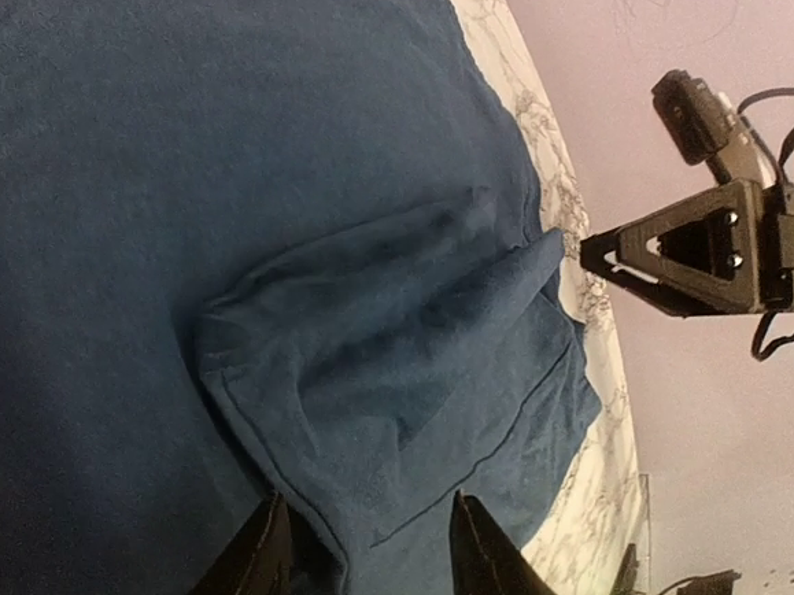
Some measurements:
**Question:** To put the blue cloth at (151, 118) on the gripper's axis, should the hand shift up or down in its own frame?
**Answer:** Shift up.

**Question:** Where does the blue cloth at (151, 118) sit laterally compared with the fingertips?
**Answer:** Should be 6.7 centimetres left.

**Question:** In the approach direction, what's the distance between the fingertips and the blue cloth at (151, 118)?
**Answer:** Roughly 7.2 centimetres.

